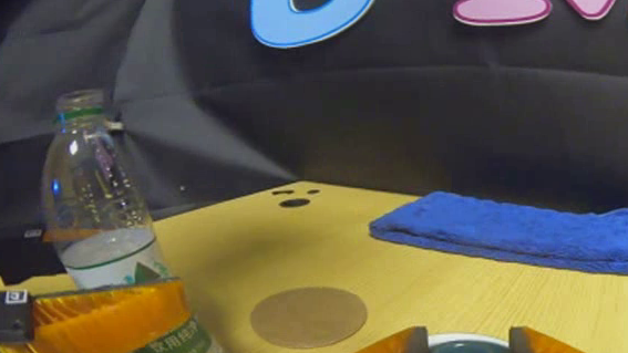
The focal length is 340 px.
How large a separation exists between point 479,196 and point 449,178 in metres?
0.057

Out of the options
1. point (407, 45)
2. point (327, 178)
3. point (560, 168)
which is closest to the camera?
point (560, 168)

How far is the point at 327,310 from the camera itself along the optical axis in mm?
261

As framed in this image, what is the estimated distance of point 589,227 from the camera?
0.923ft

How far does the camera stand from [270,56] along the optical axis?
2.158ft

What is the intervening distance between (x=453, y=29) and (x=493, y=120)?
0.159 metres

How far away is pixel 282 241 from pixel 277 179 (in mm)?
404

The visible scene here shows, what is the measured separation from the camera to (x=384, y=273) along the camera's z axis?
311mm

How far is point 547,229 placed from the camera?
0.309 metres

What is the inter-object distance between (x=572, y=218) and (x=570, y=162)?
87mm

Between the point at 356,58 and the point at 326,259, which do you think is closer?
the point at 326,259

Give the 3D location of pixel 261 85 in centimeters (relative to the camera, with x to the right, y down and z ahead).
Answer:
(-13.4, -22.1, 69.8)

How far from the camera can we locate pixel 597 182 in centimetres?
31.7

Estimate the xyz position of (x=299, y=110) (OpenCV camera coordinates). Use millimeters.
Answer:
(-39, -149, 666)

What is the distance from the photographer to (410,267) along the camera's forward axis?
315 mm

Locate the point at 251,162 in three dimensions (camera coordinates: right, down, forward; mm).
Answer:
(-163, -44, 833)

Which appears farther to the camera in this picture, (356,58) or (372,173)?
(372,173)

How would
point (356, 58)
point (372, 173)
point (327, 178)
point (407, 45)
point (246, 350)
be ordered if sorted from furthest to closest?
point (327, 178) → point (372, 173) → point (356, 58) → point (407, 45) → point (246, 350)

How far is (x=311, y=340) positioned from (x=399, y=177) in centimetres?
39.8

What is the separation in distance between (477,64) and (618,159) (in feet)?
0.772

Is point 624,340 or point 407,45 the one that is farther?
point 407,45

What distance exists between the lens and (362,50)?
1.649 ft

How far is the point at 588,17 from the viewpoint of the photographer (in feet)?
0.820
